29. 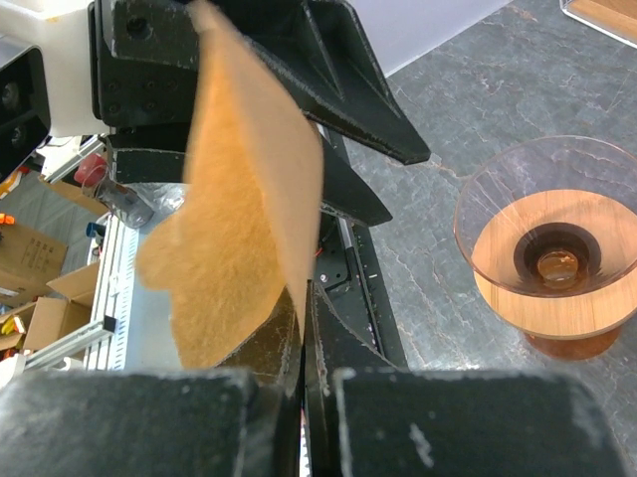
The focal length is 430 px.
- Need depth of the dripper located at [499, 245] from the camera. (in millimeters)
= 349
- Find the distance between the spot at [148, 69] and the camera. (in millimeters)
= 165
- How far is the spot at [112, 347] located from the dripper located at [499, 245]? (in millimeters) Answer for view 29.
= 712
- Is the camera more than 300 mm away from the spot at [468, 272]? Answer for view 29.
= yes
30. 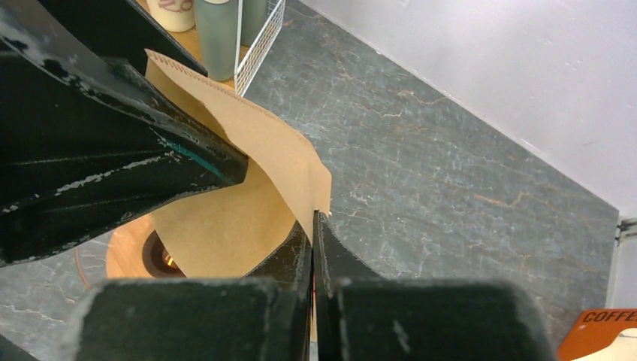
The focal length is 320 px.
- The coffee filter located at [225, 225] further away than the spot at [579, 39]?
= no
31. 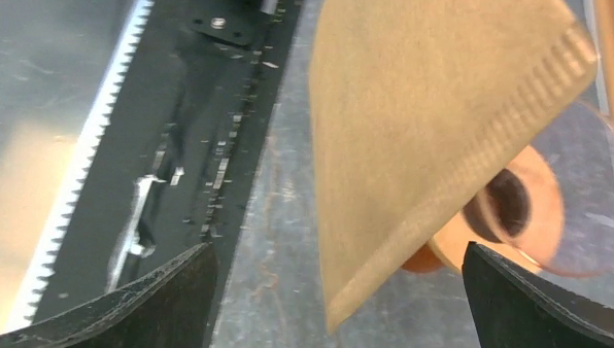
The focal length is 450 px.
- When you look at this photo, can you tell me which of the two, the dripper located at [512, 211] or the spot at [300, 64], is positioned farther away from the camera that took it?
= spot at [300, 64]
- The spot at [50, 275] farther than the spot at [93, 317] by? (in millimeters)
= 295
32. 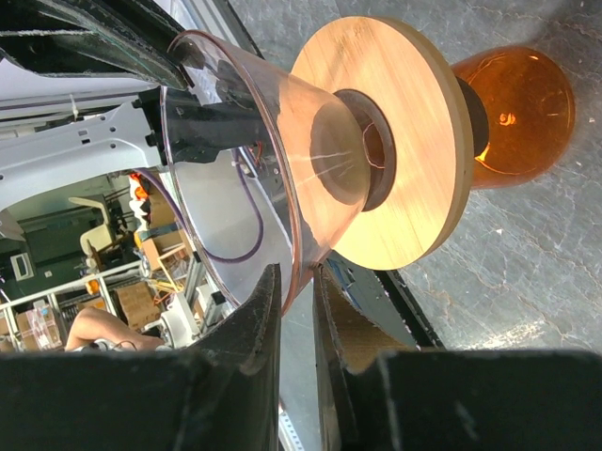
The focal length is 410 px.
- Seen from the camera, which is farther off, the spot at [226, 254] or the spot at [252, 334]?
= spot at [226, 254]
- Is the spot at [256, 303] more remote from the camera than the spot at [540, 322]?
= no
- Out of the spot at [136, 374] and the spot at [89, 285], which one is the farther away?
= spot at [89, 285]
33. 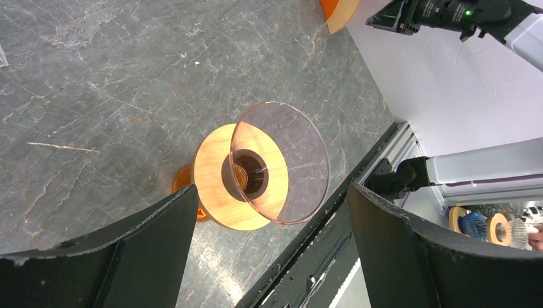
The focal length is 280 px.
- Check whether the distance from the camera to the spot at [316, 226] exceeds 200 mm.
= yes
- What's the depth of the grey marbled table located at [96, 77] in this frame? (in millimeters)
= 367
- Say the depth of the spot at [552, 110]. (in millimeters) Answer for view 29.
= 542
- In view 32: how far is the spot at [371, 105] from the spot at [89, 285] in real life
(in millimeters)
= 4000
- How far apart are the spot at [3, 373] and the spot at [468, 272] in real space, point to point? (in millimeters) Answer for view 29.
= 914
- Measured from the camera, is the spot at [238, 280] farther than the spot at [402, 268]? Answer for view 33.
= yes
